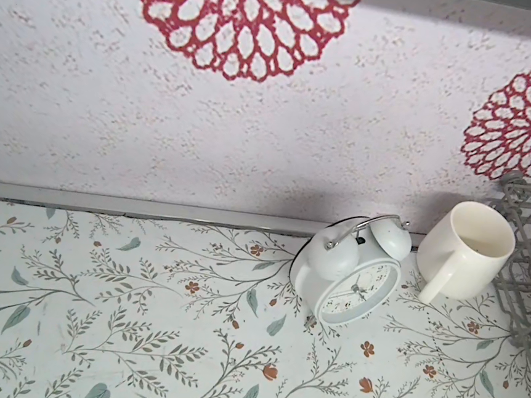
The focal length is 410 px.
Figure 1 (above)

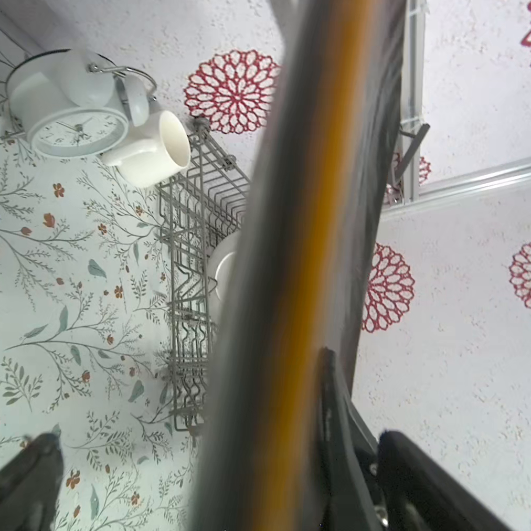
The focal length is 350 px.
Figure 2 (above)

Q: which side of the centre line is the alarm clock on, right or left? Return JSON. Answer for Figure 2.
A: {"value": "left"}
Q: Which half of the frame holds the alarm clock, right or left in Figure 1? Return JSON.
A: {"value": "right"}
